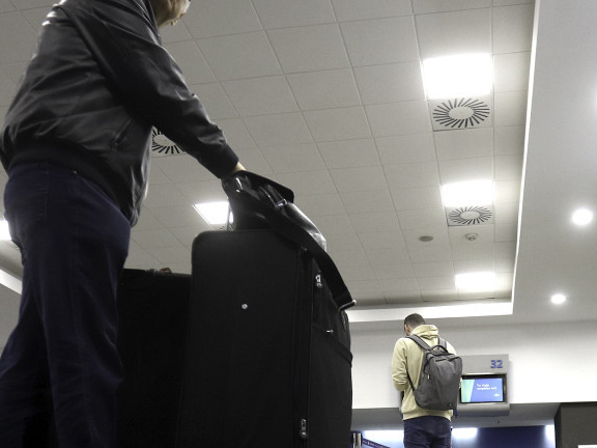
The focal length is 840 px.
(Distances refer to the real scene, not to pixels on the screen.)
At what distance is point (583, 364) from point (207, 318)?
1183cm

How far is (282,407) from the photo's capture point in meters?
1.93

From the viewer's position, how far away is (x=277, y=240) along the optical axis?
6.96ft

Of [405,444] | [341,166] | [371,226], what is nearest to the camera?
[405,444]

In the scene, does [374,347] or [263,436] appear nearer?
[263,436]

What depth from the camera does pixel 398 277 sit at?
12.0m

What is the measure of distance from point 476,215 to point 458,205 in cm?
37

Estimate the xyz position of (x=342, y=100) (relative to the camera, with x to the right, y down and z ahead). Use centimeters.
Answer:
(38, -104, 718)

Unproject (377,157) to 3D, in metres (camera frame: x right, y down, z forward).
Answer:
(0.78, -0.64, 8.22)

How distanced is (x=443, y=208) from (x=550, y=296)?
9.96ft

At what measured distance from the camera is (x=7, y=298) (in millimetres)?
12253

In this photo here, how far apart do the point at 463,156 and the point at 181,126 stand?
253 inches

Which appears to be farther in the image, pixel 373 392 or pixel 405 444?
pixel 373 392

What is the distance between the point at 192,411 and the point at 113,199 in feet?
1.77

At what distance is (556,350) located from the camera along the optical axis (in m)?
12.9

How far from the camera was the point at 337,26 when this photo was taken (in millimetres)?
6210

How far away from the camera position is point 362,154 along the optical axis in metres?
8.16

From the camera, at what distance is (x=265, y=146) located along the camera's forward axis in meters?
8.09

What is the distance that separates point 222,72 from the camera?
680 cm

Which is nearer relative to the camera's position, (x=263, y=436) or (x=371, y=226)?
(x=263, y=436)

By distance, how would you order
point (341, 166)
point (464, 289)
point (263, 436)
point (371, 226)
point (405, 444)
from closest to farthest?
point (263, 436)
point (405, 444)
point (341, 166)
point (371, 226)
point (464, 289)

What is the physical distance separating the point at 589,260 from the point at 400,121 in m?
3.83

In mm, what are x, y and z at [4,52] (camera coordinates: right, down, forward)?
(-2252, -1306, 6697)
